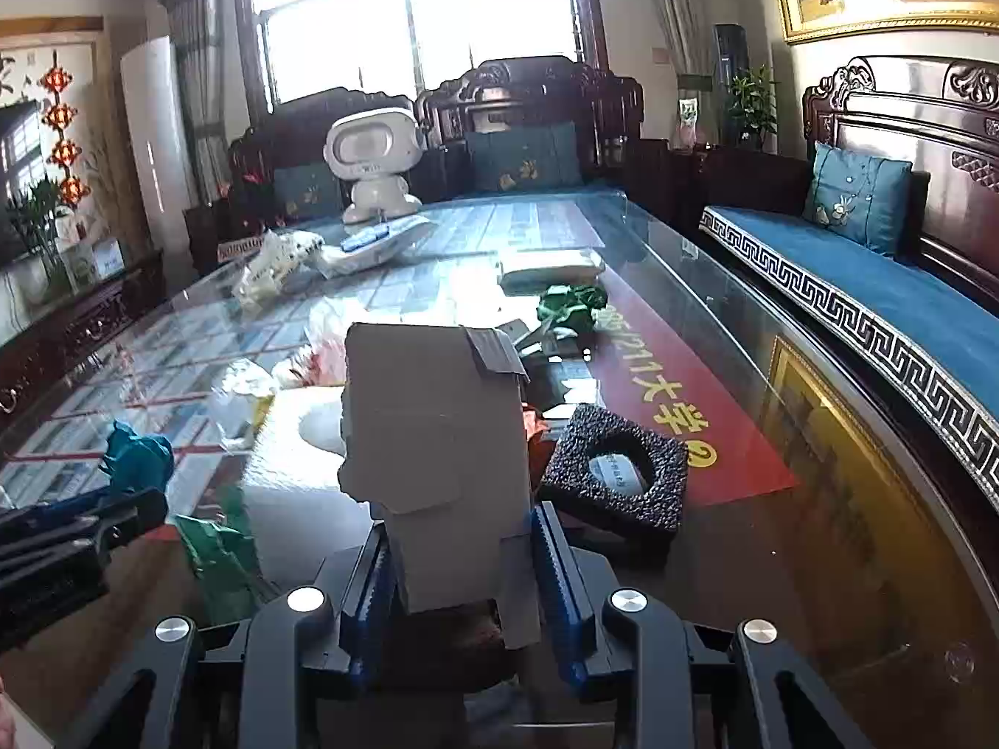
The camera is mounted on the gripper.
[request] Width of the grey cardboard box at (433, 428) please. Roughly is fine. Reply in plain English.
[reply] In reality, the grey cardboard box at (433, 428) is 5 centimeters wide.
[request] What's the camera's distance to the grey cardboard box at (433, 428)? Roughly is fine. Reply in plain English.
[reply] In this image, the depth of the grey cardboard box at (433, 428) is roughly 11 centimeters.
